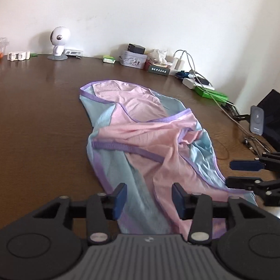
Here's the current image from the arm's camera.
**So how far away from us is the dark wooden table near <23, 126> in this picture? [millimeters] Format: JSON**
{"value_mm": 245}

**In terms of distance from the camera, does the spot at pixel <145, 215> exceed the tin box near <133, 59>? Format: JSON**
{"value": false}

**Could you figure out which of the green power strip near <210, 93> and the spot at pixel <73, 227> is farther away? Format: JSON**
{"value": "green power strip near <210, 93>"}

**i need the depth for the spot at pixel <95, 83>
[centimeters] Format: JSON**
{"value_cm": 44.8}

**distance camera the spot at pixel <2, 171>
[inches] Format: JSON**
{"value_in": 6.7}

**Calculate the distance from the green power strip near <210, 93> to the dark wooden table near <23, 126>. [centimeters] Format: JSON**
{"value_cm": 64.5}

